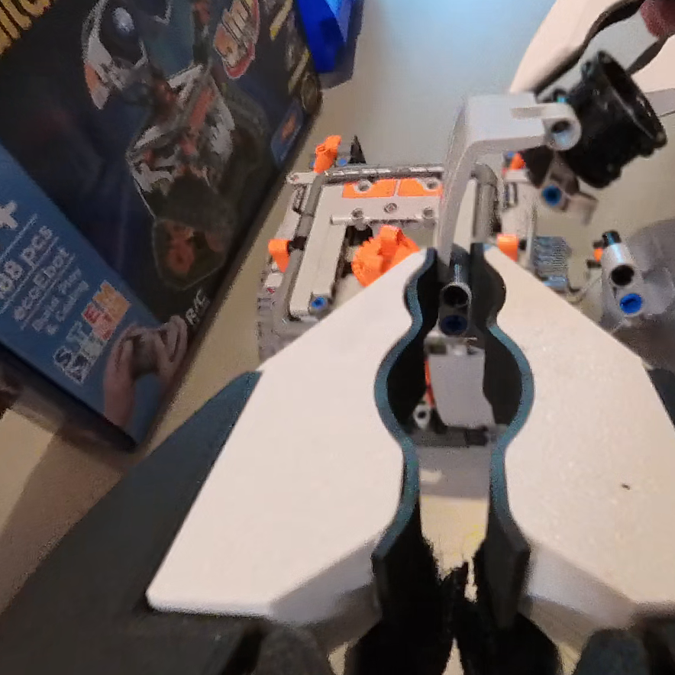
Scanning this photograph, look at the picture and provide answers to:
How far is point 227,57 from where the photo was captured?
15.15 inches

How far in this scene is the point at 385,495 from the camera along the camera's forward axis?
7.6 cm

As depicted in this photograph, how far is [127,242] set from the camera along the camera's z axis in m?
0.341

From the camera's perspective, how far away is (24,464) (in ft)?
1.309

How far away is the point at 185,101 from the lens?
358 millimetres

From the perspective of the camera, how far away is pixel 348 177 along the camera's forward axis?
29.3 cm

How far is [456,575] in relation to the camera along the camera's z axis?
29.2 centimetres
